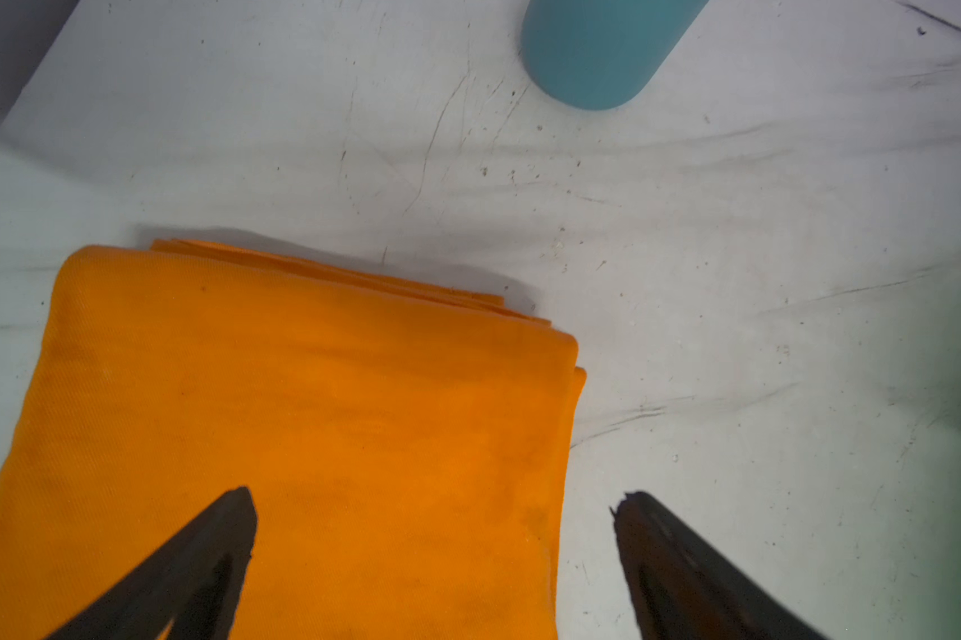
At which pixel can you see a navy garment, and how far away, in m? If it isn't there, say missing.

missing

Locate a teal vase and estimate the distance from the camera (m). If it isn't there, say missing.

610,38, 0.218 metres

